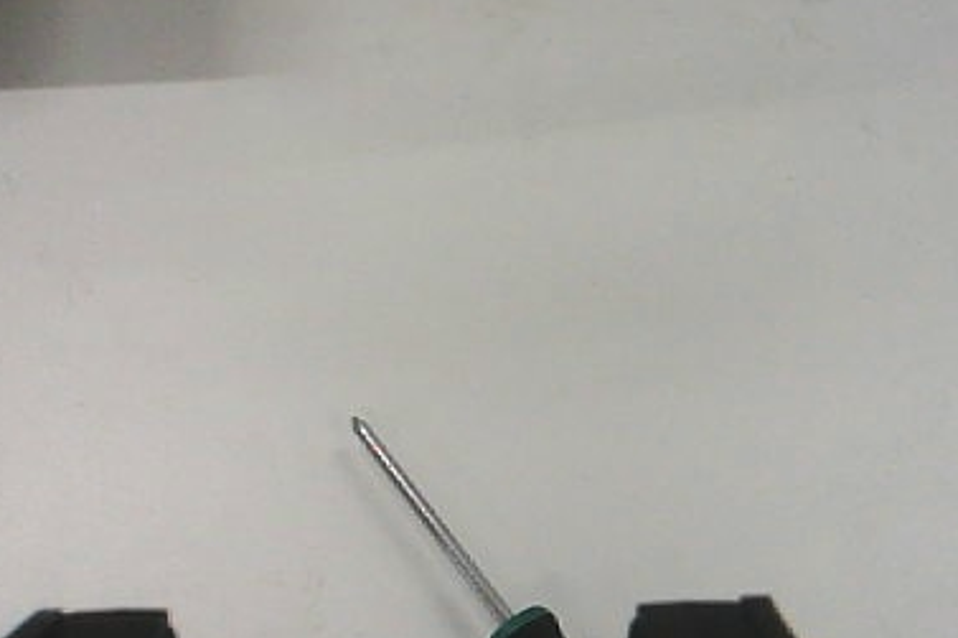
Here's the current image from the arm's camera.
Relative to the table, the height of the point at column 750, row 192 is 0.0 centimeters.
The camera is 38.9 centimeters above the table.
